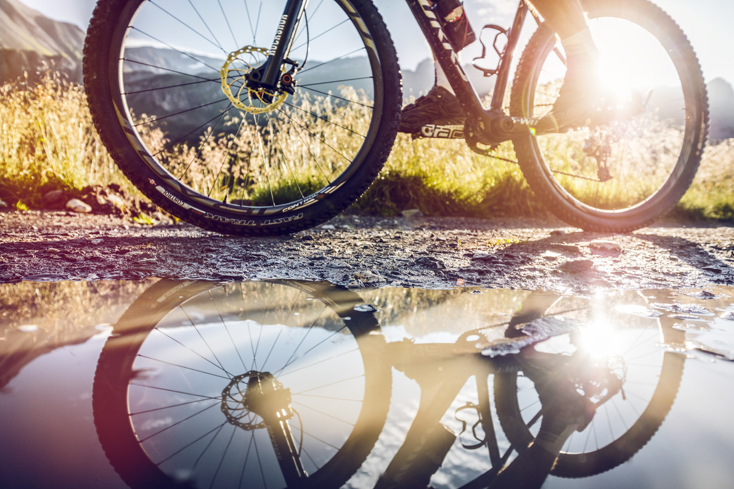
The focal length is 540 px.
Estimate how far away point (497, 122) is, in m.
1.526
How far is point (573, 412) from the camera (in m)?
0.695
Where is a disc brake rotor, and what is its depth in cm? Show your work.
Location: (241, 87)
Opposite edges: (228, 56), (265, 111)
Size in the image = sqrt((265 - 228)**2 + (111 - 56)**2) = 66 px
Real size ~ 16.0 cm
Depth = focal length * real size / size in the image = 540 * 16.0 / 66 = 130.9 cm
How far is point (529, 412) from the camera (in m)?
0.692
